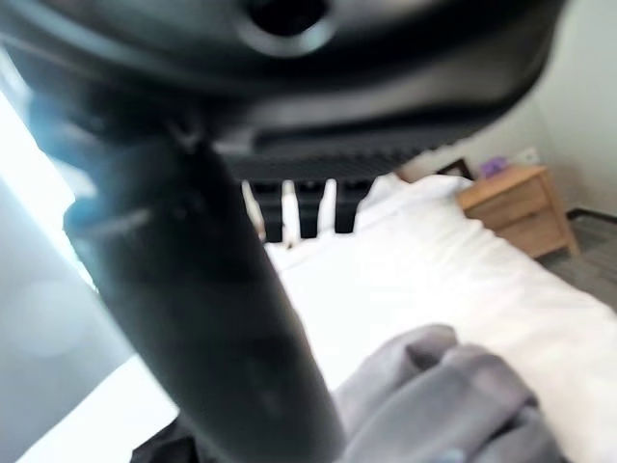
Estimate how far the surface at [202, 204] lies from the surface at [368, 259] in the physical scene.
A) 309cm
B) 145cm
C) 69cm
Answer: C)
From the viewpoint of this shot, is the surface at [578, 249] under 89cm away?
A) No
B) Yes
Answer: A)
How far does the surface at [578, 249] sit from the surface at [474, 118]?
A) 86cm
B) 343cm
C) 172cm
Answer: C)
